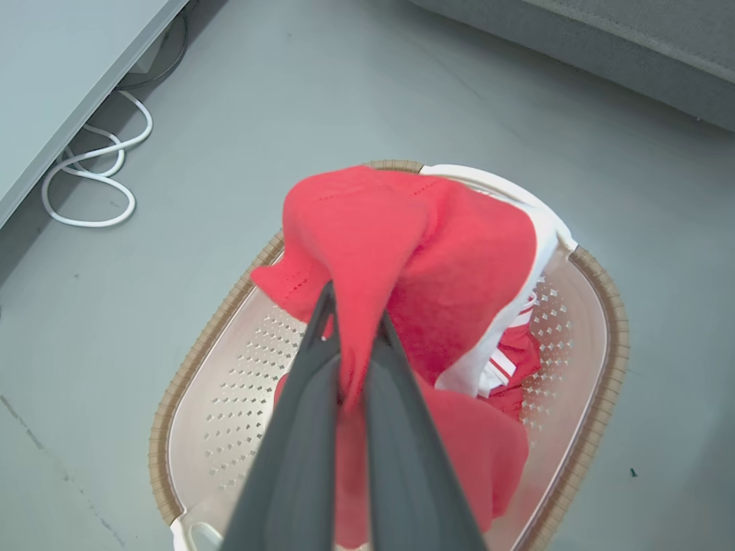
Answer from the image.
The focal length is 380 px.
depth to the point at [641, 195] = 39.6 cm
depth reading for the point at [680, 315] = 36.1 cm
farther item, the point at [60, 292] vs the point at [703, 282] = the point at [60, 292]
